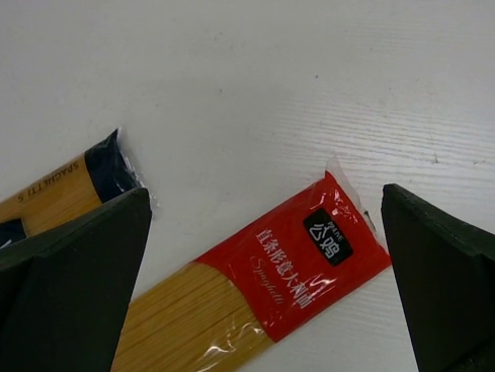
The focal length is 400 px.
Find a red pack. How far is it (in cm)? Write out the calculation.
Location: (287, 272)
Edges: (208, 250), (271, 345)
Apparent size = sqrt((271 - 208)**2 + (345 - 250)**2) = 114 px
Actual size ~ 8.0 cm
Distance from the camera = focal length * actual size / apparent size = 400 * 8.0 / 114 = 28.1 cm
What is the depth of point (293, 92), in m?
0.35
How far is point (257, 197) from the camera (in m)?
0.33
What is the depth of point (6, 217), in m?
0.32
